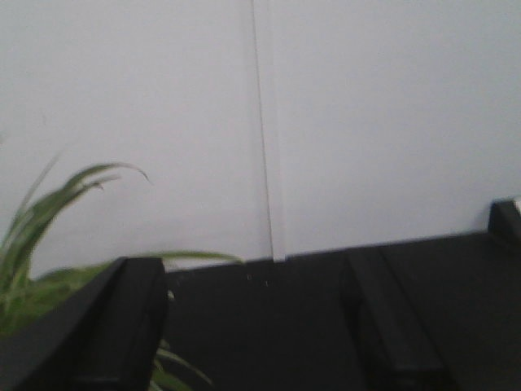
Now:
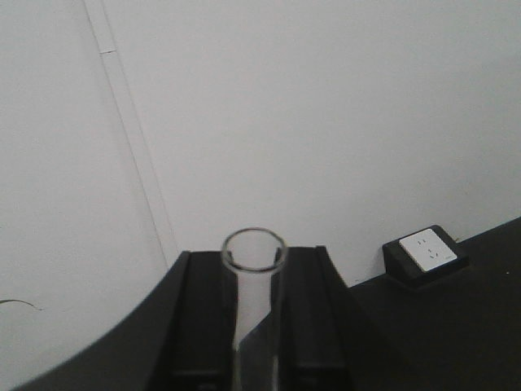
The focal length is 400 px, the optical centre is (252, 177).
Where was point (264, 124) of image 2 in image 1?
[396, 43]
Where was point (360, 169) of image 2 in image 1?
[490, 112]
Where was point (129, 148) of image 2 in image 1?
[251, 46]
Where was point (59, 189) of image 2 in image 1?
[181, 76]
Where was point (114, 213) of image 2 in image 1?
[226, 110]
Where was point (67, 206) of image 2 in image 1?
[186, 95]
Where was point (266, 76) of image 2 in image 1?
out of view
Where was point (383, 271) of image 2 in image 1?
[485, 229]
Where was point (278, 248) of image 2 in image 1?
moved
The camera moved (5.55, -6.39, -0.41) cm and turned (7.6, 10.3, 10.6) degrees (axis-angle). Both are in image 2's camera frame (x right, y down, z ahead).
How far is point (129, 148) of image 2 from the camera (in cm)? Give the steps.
In image 1: (251, 46)
Lens distortion: small
Without the rotation = (251, 46) rotated by (-7.6, -10.3, -10.6) degrees = (161, 109)
Disparity in y = 109 - 148 = -39 px
Pixels from centre = 109 - 177 = -68 px
Depth = (focal length * move down - pixels from centre * move ahead) / disparity = (400 * (-6.39) - (-68) * (-0.41)) / (-39) = (-2556 - 27.88) / (-39) = -2583.88 / (-39) = 66.3 cm
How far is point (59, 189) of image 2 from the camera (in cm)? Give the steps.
In image 1: (181, 76)
Lens distortion: small
Without the rotation = (181, 76) rotated by (-7.6, -10.3, -10.6) degrees = (93, 149)
Disparity in y = 149 - 189 = -40 px
Pixels from centre = 149 - 177 = -28 px
Depth = (focal length * move down - pixels from centre * move ahead) / disparity = (400 * (-6.39) - (-28) * (-0.41)) / (-40) = (-2556 - 11.48) / (-40) = -2567.48 / (-40) = 64.2 cm
